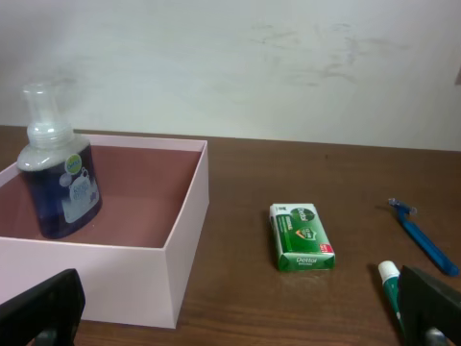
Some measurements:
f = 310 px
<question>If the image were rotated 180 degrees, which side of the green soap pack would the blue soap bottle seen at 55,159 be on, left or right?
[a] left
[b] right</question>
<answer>b</answer>
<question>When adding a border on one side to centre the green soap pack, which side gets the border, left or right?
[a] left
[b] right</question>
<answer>b</answer>
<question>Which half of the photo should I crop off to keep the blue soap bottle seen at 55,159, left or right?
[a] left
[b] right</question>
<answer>b</answer>
